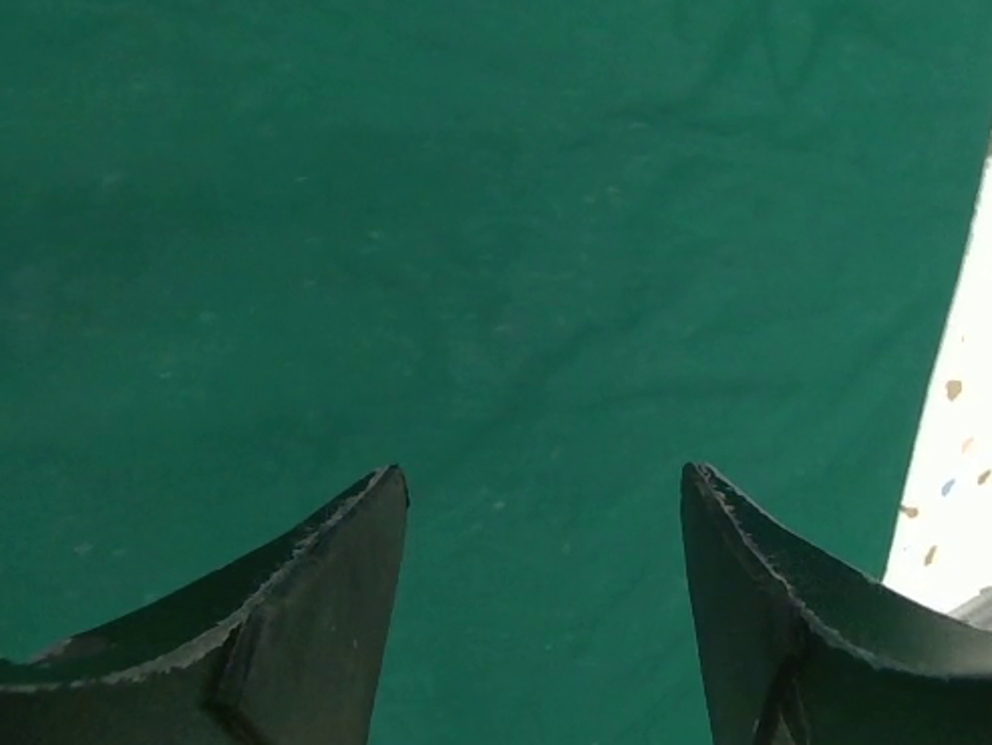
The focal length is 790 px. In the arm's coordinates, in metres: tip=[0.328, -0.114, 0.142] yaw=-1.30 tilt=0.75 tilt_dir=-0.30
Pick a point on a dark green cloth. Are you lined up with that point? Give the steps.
Dark green cloth: at (538, 182)
Spot straight below the gripper: (384, 339)
Error right in the picture ≈ 0.056 m
Error up in the picture ≈ 0.050 m
Picture right, in the arm's axes = (cos(yaw), sin(yaw)) = (cos(-1.30), sin(-1.30)) = (0.267, -0.964)
Picture up, in the arm's axes = (-sin(yaw), cos(yaw)) = (0.964, 0.267)
Move = error right × picture right + error up × picture up = 0.056 × (0.267, -0.964) + 0.050 × (0.964, 0.267) = (0.063, -0.041) m
New position = tip + move = (0.328, -0.114) + (0.063, -0.041) = (0.391, -0.155) m
Distance to move = √(0.063² + (-0.041)²) = 0.075 m
Lined up (within 0.02 m)? 0.075 ≥ 0.02, so no
